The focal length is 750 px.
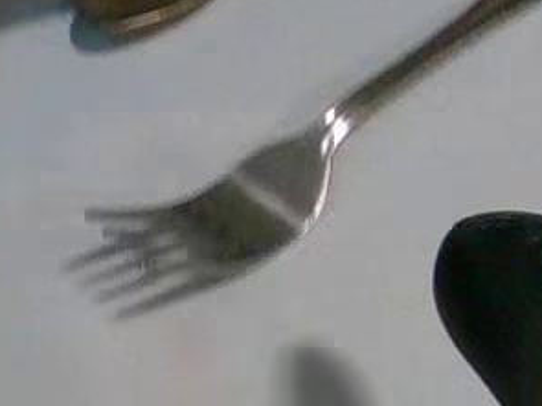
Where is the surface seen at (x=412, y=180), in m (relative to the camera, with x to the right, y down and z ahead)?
(0.033, -0.005, 0.185)

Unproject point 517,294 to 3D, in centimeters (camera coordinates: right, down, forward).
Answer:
(2.8, 1.1, 9.2)

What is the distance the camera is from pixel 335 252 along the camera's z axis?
0.17 meters

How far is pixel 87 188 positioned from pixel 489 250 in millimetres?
118

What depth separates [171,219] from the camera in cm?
18.1

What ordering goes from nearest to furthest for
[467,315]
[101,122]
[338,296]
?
[467,315] < [338,296] < [101,122]

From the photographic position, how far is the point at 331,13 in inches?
9.01

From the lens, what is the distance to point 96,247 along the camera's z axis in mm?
177

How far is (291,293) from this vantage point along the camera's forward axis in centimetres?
16.7

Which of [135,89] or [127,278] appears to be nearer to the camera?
[127,278]

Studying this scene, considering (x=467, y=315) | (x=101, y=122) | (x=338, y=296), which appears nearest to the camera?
(x=467, y=315)

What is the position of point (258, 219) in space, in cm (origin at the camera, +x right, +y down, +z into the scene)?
(-0.3, 0.4, 18.0)

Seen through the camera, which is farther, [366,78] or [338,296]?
[366,78]

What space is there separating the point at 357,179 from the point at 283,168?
0.059ft

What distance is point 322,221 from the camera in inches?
7.01

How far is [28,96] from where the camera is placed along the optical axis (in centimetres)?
21.4

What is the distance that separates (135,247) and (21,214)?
0.110ft

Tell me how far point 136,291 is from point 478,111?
98 millimetres

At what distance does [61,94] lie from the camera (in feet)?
0.70

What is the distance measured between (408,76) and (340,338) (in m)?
0.08

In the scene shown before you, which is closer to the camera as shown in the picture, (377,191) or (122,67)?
(377,191)

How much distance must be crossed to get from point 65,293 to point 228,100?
0.238 ft

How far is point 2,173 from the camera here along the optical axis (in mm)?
194
